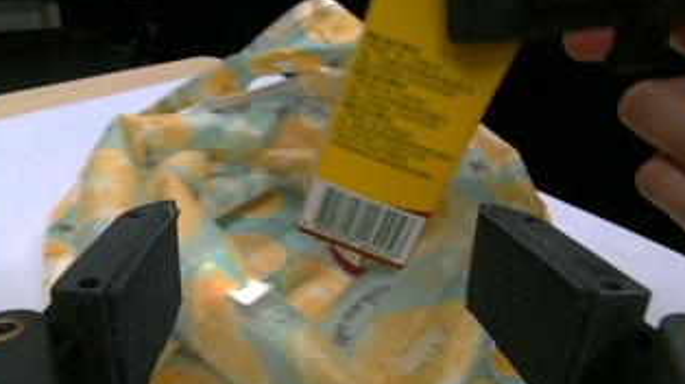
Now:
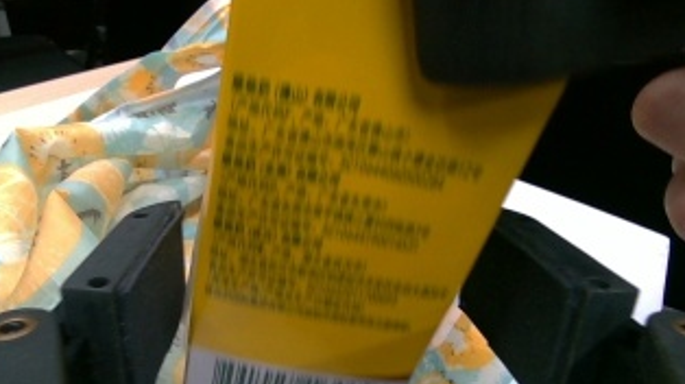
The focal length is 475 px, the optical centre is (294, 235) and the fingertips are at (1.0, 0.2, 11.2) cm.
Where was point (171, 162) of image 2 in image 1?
[239, 158]
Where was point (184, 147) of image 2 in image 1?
[254, 144]
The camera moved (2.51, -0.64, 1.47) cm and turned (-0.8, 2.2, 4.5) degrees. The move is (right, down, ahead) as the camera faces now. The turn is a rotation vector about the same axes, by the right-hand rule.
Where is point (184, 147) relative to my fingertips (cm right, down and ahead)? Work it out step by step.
Same point in image 1: (254, 144)
Lens distortion: small
Corrected for the turn = (254, 144) rotated by (0.8, -2.2, -4.5) degrees = (228, 141)
Shift in x = 228 - 184 = 44 px
Pixels from centre = 228 - 294 = -66 px
Depth = (focal length * move right - pixels from centre * move ahead) / shift = (475 * 2.51 - (-66) * 1.47) / 44 = (1192.25 - (-97.02)) / 44 = 1289.27 / 44 = 29.3 cm
Right of the camera = (x - centre x) * depth / focal length = (184 - 294) * 29.3 / 475 = -6.8 cm
Down from the camera = (y - centre y) * depth / focal length = (147 - 235) * 29.3 / 475 = -5.4 cm
Offset = (right, down, depth) - fingertips = (-6.8, -5.4, 29.3) - (1.0, 0.2, 11.2) = (-7.8, -5.6, 18.1) cm
Between the fingers? no
